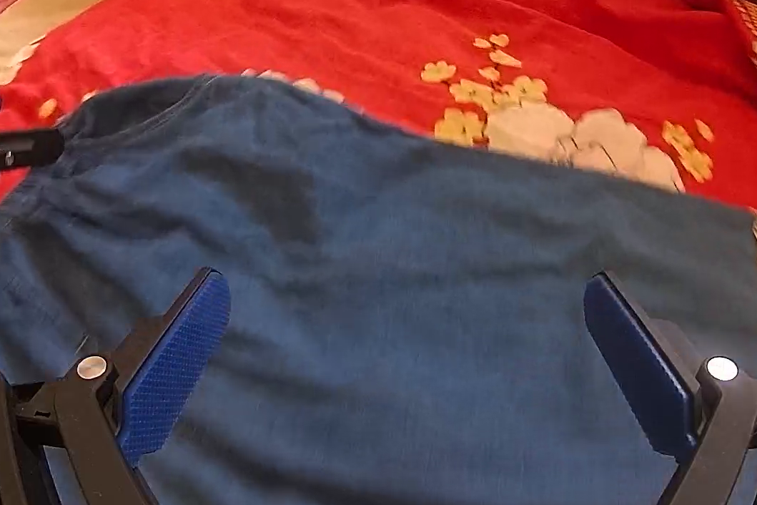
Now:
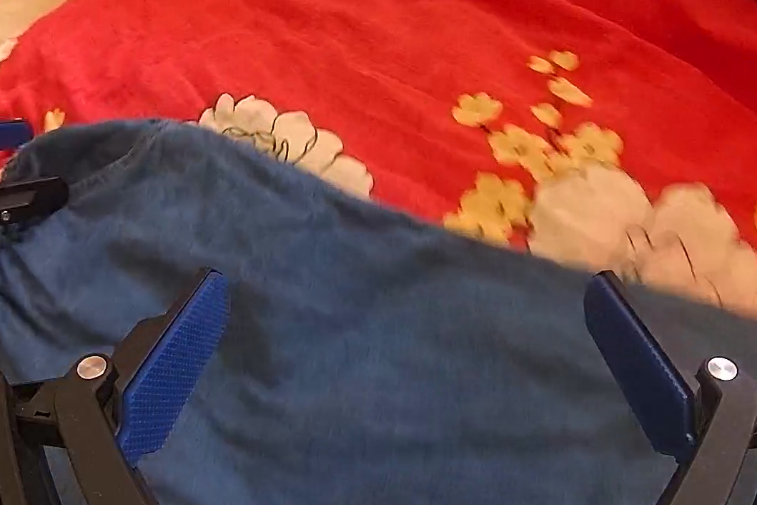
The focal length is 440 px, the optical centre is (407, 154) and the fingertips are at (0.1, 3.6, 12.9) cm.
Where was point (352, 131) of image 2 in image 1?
[349, 89]
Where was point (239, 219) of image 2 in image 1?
[285, 126]
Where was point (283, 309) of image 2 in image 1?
[321, 185]
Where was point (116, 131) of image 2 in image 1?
[166, 85]
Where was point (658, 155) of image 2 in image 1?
[577, 94]
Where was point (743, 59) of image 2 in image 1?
[643, 28]
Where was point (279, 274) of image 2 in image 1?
[317, 161]
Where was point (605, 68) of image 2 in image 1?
[531, 42]
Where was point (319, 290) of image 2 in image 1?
[345, 171]
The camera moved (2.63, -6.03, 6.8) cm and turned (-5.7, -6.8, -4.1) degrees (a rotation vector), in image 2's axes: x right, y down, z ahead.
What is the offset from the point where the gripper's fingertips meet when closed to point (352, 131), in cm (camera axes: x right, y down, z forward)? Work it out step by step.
Match in image 1: (349, 89)
Lens distortion: small
Corrected for the turn = (349, 89) rotated by (5.7, 6.8, 4.1) degrees = (407, 42)
Shift in y = 42 - 131 = -89 px
Pixels from centre = 42 - 154 = -112 px
Depth = (focal length * move down - pixels from centre * move ahead) / shift = (440 * (-6.03) - (-112) * 6.8) / (-89) = (-2653.2 - (-761.6)) / (-89) = -1891.6 / (-89) = 21.3 cm
Right of the camera = (x - centre x) * depth / focal length = (352 - 407) * 21.3 / 440 = -2.7 cm
Down from the camera = (y - centre y) * depth / focal length = (131 - 154) * 21.3 / 440 = -1.1 cm
From the fingertips = (right, down, depth) - fingertips = (-2.7, -1.1, 21.3) - (0.1, 3.6, 12.9) = (-2.8, -4.7, 8.4) cm
If I closed now, would that point be between the fingertips? no
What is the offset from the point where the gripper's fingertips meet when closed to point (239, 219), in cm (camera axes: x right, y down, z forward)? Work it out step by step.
Match in image 1: (285, 126)
Lens distortion: small
Corrected for the turn = (285, 126) rotated by (5.7, 6.8, 4.1) degrees = (342, 76)
Shift in y = 76 - 219 = -143 px
Pixels from centre = 76 - 154 = -78 px
Depth = (focal length * move down - pixels from centre * move ahead) / shift = (440 * (-6.03) - (-78) * 6.8) / (-143) = (-2653.2 - (-530.4)) / (-143) = -2122.8 / (-143) = 14.8 cm
Right of the camera ≈ -6.0 cm
Down from the camera ≈ 2.3 cm
From the fingertips = (right, down, depth) - fingertips = (-6.0, 2.3, 14.8) - (0.1, 3.6, 12.9) = (-6.1, -1.3, 1.9) cm
If I closed now, would that point be between the fingertips? no
